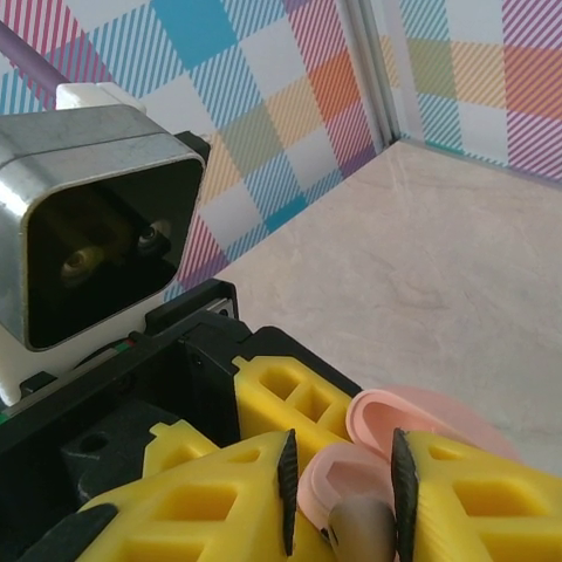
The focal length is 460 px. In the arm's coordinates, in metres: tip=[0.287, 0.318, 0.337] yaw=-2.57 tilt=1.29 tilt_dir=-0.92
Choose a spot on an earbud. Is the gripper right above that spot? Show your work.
Earbud: at (364, 530)
Going straight down, the gripper lands at: (360, 483)
Error right in the image ≈ 0.001 m
Error up in the image ≈ -0.010 m
Image right, in the arm's axes = (cos(yaw), sin(yaw)) = (cos(-2.57), sin(-2.57)) = (-0.841, -0.541)
Image up, in the arm's axes = (-sin(yaw), cos(yaw)) = (0.541, -0.841)
Move = error right · image right + error up · image up = 0.001 · (-0.841, -0.541) + (-0.010) · (0.541, -0.841) = (-0.006, 0.008) m
Goal = tip + move = (0.287, 0.318) + (-0.006, 0.008) = (0.281, 0.326) m
Distance to move = √((-0.006)² + 0.008²) = 0.010 m
Lined up (within 0.02 m)? 0.010 < 0.02, so yes
